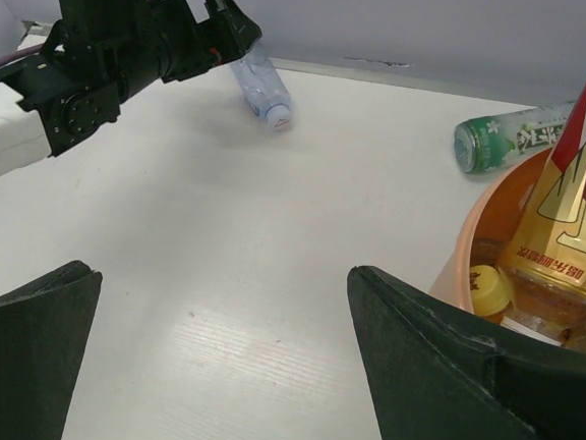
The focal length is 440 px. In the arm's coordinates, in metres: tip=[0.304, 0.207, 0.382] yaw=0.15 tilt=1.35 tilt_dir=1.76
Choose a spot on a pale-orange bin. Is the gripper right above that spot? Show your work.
Pale-orange bin: at (482, 227)
Spot straight below the gripper: (286, 386)
Offset right in the picture: about 0.147 m
Offset up in the picture: about 0.072 m
Picture right, in the arm's axes = (cos(yaw), sin(yaw)) = (cos(0.15), sin(0.15)) = (0.989, 0.149)
Picture up, in the arm's axes = (-sin(yaw), cos(yaw)) = (-0.149, 0.989)
Move = offset right * picture right + offset up * picture up = 0.147 * (0.989, 0.149) + 0.072 * (-0.149, 0.989) = (0.135, 0.093) m
New position = tip + move = (0.304, 0.207) + (0.135, 0.093) = (0.439, 0.300) m
Distance to move = sqrt(0.135^2 + 0.093^2) = 0.164 m
Lined up (within 0.02 m)? 0.164 >= 0.02, so no
